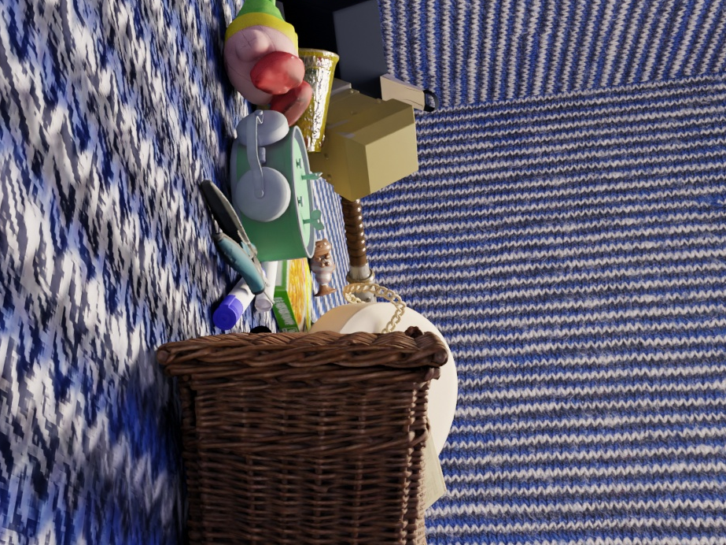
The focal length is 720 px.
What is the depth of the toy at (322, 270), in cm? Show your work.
Edge pixels: (318, 239), (327, 294)
True span parallel to the image plane ~ 9.0 cm
Span in pixels = sqrt((327 - 318)**2 + (294 - 239)**2) = 56 px
Depth = focal length * true span / span in pixels = 720 * 9.0 / 56 = 115.7 cm
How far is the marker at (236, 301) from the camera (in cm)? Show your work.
Edge pixels: (248, 285), (217, 328)
True span parallel to the image plane ~ 4.4 cm
Span in pixels = sqrt((248 - 217)**2 + (328 - 285)**2) = 53 px
Depth = focal length * true span / span in pixels = 720 * 4.4 / 53 = 59.8 cm
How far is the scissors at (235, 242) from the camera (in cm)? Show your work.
Edge pixels: (202, 180), (270, 304)
True span parallel to the image plane ~ 11.2 cm
Span in pixels = sqrt((270 - 202)**2 + (304 - 180)**2) = 141 px
Depth = focal length * true span / span in pixels = 720 * 11.2 / 141 = 57.2 cm
